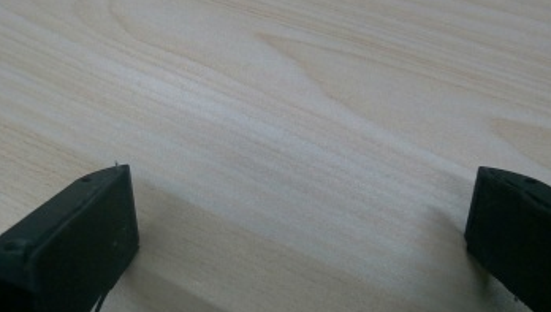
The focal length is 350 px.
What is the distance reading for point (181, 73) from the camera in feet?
0.410

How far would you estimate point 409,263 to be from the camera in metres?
0.096

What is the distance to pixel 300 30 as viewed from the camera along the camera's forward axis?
0.443 feet

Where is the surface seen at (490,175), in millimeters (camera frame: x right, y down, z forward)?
(49, 4, 78)

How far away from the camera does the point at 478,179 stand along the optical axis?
80 millimetres

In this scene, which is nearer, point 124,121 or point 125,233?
point 125,233

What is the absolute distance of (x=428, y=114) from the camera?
0.118m

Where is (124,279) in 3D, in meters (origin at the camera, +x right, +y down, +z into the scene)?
(-0.041, 0.034, 0.093)

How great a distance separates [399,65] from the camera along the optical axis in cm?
12.8

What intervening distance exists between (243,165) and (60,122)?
0.065 m

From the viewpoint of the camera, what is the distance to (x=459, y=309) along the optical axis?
91 mm

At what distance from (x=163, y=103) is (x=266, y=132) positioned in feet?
0.123

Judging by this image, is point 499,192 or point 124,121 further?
point 124,121

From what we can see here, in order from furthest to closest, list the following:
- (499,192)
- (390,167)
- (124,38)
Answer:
(124,38)
(390,167)
(499,192)

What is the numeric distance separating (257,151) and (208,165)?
1.6 cm

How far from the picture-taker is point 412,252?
3.84 inches

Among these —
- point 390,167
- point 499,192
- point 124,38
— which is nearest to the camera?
point 499,192

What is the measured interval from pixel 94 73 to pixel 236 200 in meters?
0.073

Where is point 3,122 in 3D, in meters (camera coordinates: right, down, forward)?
(-0.093, -0.011, 0.115)

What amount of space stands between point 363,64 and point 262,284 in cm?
8.5

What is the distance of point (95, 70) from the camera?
12.5 cm

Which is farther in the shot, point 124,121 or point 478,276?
point 124,121

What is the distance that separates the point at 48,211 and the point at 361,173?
0.083 meters
